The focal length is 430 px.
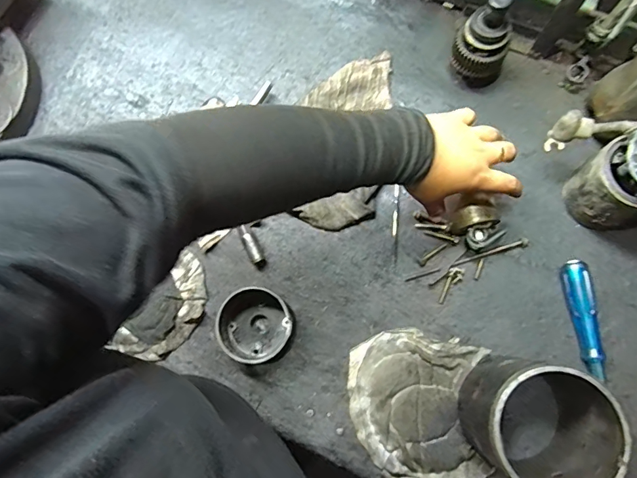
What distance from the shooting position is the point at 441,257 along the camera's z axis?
49.3 centimetres

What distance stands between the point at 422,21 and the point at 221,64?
0.922 ft

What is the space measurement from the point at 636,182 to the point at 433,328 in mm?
244

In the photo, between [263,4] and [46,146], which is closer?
[46,146]

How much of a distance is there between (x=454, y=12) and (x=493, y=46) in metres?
0.130

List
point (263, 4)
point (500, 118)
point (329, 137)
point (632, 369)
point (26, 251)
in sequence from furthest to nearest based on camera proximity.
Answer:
point (263, 4), point (500, 118), point (632, 369), point (329, 137), point (26, 251)

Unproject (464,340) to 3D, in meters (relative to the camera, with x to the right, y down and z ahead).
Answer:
(0.164, 0.113, 0.476)

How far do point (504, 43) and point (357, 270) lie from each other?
0.309 metres

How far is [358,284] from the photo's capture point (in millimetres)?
499

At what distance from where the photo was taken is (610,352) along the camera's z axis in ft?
1.523

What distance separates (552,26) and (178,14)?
49.0cm

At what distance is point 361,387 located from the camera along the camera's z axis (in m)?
0.469

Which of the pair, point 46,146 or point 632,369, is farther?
point 632,369

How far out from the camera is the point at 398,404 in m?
0.459

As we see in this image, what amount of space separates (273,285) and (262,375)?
4.07 inches

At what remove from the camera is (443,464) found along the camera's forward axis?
44.1cm

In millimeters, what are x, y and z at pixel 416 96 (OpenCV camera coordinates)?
(127, -184, 551)

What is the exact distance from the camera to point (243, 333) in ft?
1.619

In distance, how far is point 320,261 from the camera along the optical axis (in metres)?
0.508

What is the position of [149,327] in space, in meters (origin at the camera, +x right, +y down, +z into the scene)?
(-0.198, 0.103, 0.497)

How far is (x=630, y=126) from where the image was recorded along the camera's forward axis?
0.434 meters

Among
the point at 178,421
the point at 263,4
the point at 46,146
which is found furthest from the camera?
the point at 263,4
